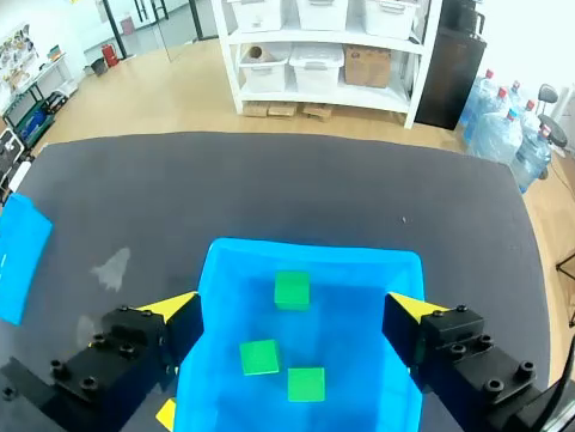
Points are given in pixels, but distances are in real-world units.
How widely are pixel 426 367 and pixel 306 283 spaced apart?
5.91 inches

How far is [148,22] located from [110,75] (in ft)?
3.118

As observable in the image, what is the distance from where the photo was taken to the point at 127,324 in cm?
6.7

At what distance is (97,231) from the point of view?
1.017ft

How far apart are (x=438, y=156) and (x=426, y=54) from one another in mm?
1073

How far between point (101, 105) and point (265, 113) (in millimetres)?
2128

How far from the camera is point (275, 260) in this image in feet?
0.650

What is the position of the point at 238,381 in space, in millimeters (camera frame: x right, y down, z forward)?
(-47, 153, 195)

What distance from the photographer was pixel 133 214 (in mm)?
317

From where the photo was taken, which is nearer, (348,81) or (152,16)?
(348,81)

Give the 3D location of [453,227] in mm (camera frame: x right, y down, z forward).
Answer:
(199, 16, 257)

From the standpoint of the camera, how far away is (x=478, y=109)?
3.434 ft

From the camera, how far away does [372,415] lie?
16.3cm

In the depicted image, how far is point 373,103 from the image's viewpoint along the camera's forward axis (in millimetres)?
1302

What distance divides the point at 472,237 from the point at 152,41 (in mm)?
4037

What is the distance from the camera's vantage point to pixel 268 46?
1.179 metres

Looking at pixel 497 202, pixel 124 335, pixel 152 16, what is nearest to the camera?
pixel 124 335

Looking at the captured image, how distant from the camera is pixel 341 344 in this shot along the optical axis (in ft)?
0.676

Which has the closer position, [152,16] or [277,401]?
[277,401]

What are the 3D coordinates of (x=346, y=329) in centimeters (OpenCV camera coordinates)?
(5.3, 10.5, 21.2)

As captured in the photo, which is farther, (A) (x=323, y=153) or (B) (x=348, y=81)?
(B) (x=348, y=81)

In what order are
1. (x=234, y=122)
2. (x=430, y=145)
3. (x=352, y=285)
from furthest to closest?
1. (x=234, y=122)
2. (x=430, y=145)
3. (x=352, y=285)

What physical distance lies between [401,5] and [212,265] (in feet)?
4.312
